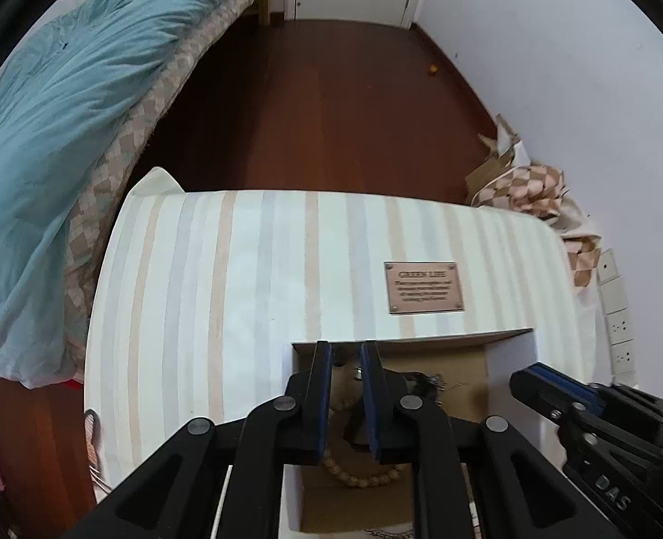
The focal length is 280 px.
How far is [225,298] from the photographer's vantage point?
0.746 ft

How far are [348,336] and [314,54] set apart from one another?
60.33 inches

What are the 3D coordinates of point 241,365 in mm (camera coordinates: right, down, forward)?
(-73, 77, 208)

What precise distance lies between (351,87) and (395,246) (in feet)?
3.687

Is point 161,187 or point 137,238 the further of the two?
point 161,187

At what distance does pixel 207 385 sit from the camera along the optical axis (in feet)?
0.655

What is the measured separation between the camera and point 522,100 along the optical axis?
74.1cm

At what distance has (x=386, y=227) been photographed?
263 millimetres

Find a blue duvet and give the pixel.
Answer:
[45, 126]

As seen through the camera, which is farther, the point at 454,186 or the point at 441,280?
the point at 454,186

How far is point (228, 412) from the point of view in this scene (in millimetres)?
193

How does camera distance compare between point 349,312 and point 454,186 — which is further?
point 454,186

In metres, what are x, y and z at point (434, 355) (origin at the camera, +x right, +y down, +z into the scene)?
(0.088, 0.073, 0.221)

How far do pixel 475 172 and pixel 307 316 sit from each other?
29.87 inches

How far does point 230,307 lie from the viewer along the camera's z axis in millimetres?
225

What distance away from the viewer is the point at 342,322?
0.228m

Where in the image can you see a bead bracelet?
(364, 482)

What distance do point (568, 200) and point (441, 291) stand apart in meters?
0.740

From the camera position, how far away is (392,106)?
102.2 cm
